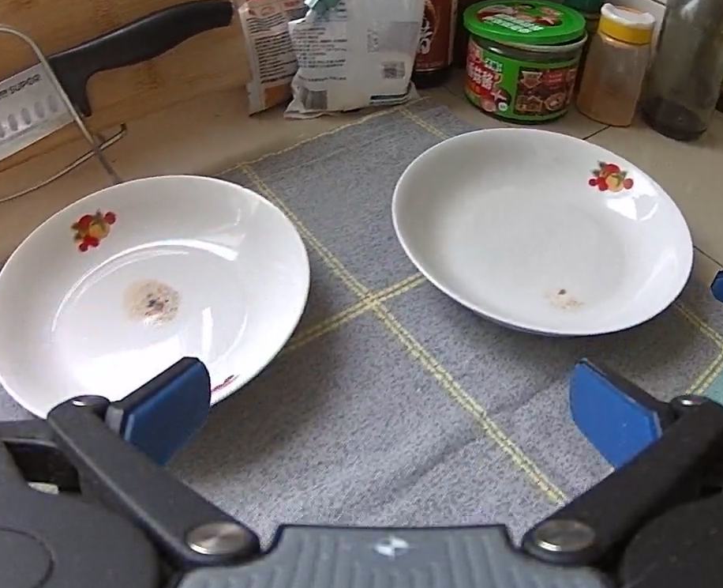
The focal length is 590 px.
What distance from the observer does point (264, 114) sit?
46.8cm

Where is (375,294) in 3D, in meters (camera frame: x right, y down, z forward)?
(0.008, 0.000, 0.329)

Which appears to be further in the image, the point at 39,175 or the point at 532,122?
the point at 532,122

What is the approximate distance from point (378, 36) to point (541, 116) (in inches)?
5.81

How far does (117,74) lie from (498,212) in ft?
0.884

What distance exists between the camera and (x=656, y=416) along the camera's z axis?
0.328 ft

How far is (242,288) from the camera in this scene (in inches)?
12.62

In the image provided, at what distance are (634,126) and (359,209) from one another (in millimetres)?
269

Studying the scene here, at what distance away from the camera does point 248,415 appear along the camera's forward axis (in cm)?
27.6

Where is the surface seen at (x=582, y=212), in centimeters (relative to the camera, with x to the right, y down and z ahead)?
(14.6, -5.2, 36.8)

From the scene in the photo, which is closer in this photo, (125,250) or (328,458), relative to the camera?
(328,458)

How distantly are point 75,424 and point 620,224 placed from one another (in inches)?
13.66

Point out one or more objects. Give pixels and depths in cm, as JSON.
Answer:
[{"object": "grey checked mat", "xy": [398, 327], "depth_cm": 31.2}]

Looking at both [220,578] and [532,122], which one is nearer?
[220,578]

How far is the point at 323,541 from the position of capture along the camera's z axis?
64 mm

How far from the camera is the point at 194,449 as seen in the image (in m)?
0.263

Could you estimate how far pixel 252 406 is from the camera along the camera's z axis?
280mm

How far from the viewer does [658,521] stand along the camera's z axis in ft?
0.205
